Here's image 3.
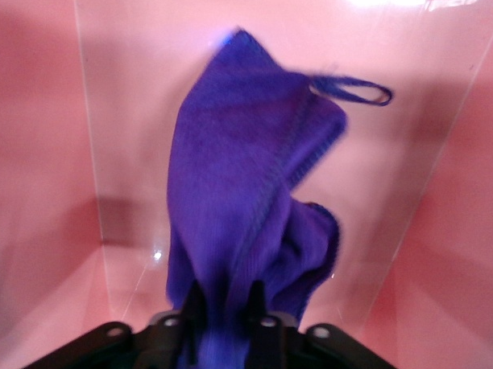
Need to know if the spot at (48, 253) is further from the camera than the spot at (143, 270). No
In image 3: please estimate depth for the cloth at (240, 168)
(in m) In camera coordinates, the cloth at (240, 168) has a depth of 0.147 meters.
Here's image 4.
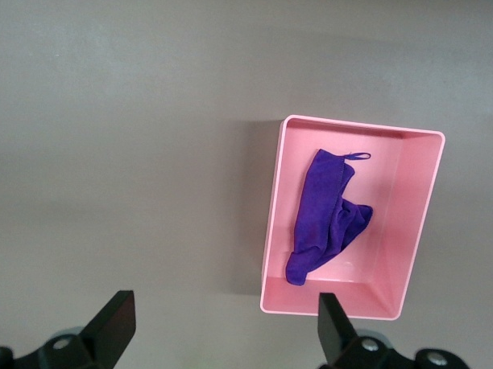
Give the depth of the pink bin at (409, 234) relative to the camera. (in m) The pink bin at (409, 234) is at a depth of 0.504 meters.
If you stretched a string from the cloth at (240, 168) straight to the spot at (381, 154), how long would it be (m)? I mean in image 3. Straight-line distance, the cloth at (240, 168) to the spot at (381, 154): 0.098 meters.
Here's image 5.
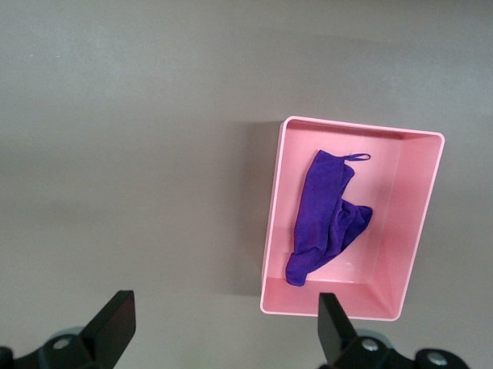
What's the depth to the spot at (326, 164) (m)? The depth at the spot at (326, 164) is 0.551 meters.
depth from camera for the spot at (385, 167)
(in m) The z-distance from the camera to the spot at (385, 167) is 0.559 meters.
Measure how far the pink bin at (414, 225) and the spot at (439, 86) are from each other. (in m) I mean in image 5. distance from the pink bin at (414, 225) to the spot at (439, 86) is roughly 0.247 meters
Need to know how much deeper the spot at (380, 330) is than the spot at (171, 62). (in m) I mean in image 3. The front-to-back separation from the spot at (171, 62) back to the spot at (380, 330) is 0.075 meters.
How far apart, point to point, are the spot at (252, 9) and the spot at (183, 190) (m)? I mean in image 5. The spot at (183, 190) lies at a distance from the spot at (252, 9) of about 0.321 meters.
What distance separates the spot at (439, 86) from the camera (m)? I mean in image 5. The z-distance from the camera to the spot at (439, 86) is 0.531 meters.
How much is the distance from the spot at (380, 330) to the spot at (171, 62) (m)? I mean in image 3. The segment joining the spot at (380, 330) and the spot at (171, 62) has a length of 0.242 meters.
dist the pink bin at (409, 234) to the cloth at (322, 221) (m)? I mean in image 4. The pink bin at (409, 234) and the cloth at (322, 221) are 0.145 meters apart.
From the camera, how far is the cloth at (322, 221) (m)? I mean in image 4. The estimated depth of the cloth at (322, 221) from the camera is 0.564 meters.
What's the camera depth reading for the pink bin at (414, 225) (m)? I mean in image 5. The pink bin at (414, 225) appears at a camera distance of 0.495 meters.
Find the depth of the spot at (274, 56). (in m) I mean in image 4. Seen from the camera, the spot at (274, 56) lies at a depth of 0.512 meters.
